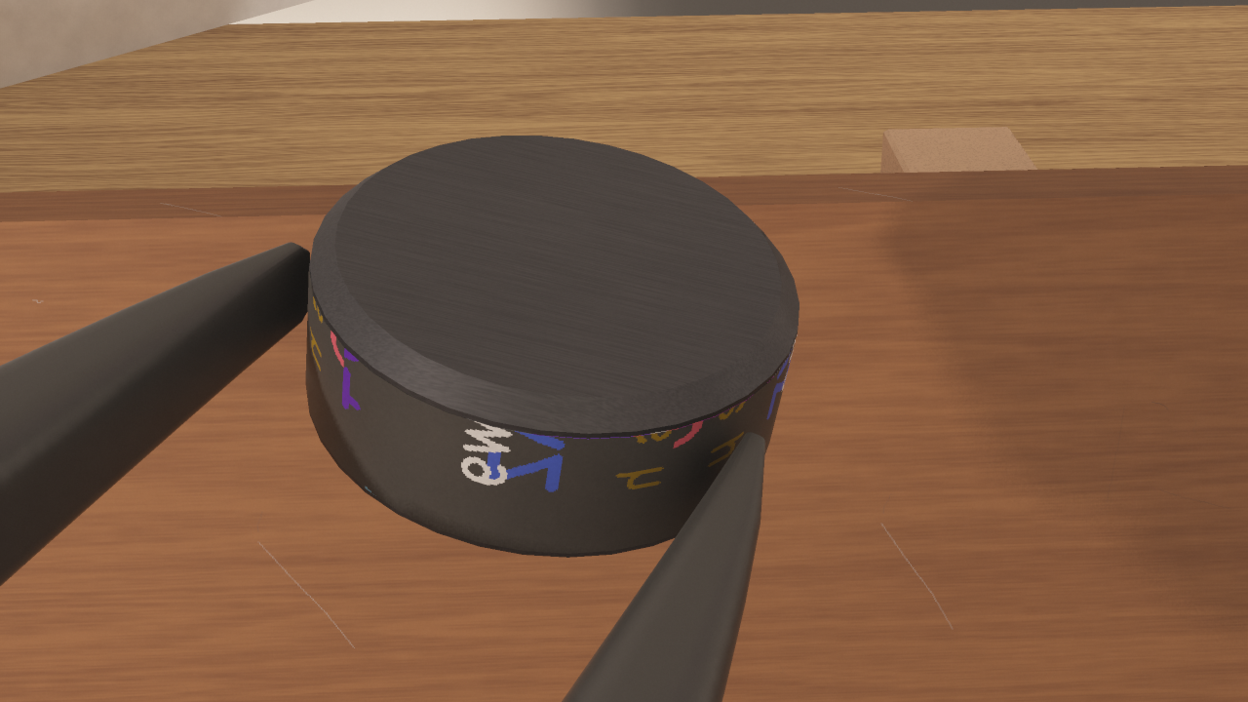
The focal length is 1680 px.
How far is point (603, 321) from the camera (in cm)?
27.6
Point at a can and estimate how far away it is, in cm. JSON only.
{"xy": [543, 341], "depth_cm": 27.0}
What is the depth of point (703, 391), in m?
0.27
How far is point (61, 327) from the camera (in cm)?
45.0
